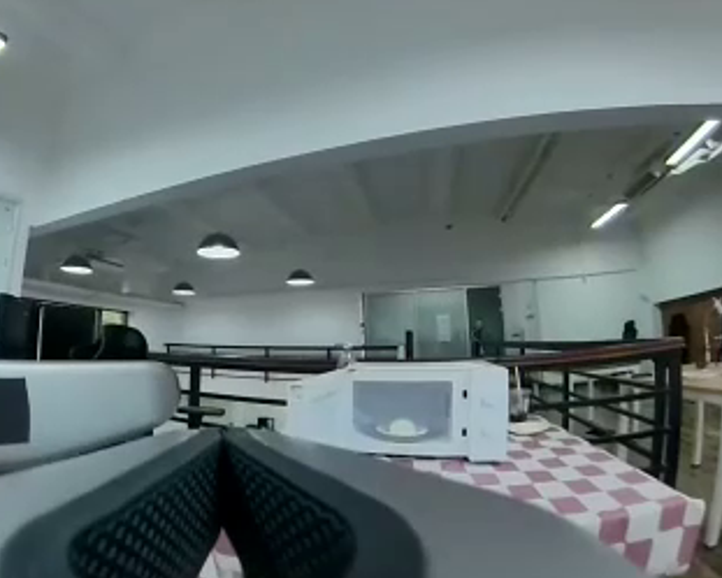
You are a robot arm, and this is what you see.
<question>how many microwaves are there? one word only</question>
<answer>one</answer>
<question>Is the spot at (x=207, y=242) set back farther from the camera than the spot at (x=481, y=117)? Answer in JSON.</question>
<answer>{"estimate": true}</answer>
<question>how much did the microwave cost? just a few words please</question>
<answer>can't tell from the photo</answer>
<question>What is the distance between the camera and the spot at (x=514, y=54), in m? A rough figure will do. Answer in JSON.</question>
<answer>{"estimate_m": 1.9}</answer>
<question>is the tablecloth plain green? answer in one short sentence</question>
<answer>no, it has a red and white checkered pattern.</answer>
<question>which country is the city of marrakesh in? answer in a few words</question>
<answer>it's in morocco</answer>
